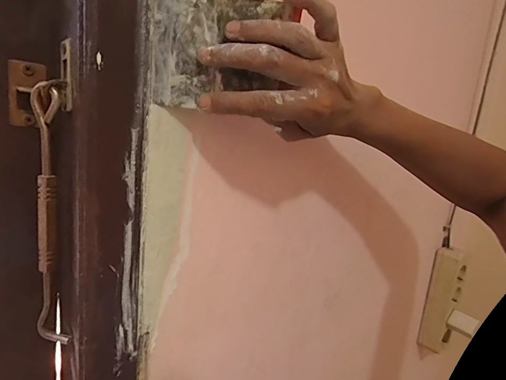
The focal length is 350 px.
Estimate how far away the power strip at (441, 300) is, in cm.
66.6
